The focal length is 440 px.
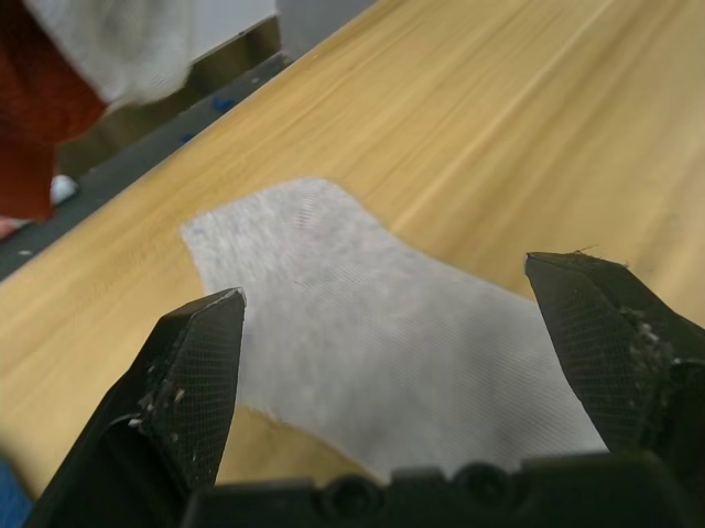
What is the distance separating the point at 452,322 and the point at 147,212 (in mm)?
127

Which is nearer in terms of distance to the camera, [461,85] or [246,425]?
[246,425]

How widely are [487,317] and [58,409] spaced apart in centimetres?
14.6

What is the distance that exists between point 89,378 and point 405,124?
165 mm

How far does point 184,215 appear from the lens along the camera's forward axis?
0.582ft

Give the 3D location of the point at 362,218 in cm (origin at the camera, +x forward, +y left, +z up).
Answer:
(18.1, -0.3, 1.8)

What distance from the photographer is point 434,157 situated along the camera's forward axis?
200 mm

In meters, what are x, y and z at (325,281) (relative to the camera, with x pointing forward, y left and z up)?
(0.166, 0.012, -0.007)

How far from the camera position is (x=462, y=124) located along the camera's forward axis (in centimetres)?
21.1

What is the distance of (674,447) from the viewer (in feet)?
0.20

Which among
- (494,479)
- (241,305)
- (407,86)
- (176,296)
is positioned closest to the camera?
(494,479)

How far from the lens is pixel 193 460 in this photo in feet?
0.23

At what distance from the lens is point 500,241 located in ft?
0.59

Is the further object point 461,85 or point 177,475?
point 461,85

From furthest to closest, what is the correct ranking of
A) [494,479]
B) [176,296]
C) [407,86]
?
[407,86] → [176,296] → [494,479]

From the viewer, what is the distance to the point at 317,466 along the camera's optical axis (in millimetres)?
135

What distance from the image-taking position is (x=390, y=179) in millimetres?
193

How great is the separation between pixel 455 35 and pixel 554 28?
59 millimetres

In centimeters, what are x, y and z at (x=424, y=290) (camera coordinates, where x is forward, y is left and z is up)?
(16.5, -2.6, -1.0)

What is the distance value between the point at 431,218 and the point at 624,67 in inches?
5.94

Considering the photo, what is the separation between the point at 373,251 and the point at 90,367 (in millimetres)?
108

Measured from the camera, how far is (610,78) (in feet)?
0.76

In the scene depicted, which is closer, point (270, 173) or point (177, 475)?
point (177, 475)
